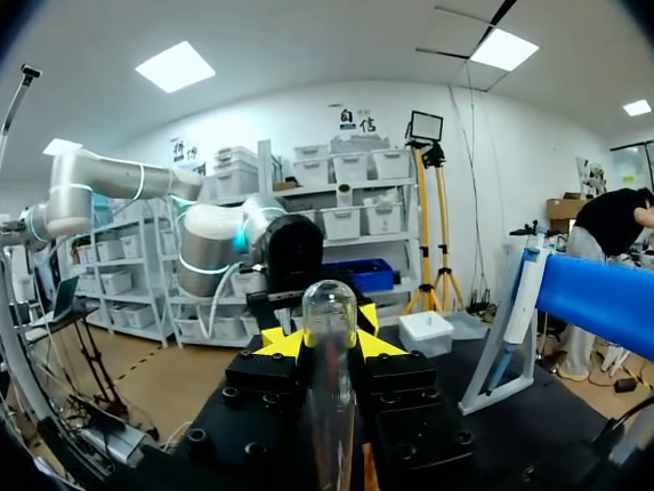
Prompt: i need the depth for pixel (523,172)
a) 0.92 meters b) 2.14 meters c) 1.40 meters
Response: b) 2.14 meters

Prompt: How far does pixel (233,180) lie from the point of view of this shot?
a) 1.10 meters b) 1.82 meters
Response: b) 1.82 meters

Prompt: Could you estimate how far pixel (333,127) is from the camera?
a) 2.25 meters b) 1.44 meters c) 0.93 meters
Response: a) 2.25 meters

